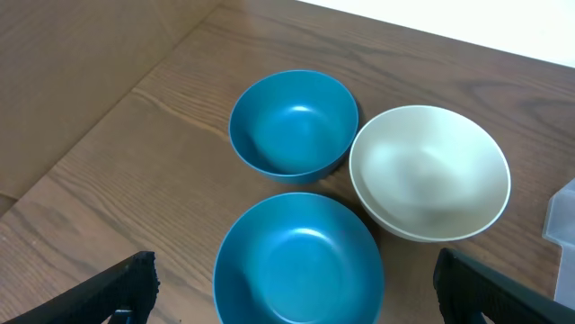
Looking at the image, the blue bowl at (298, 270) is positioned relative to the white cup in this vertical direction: down.
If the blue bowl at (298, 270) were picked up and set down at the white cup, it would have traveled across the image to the right.
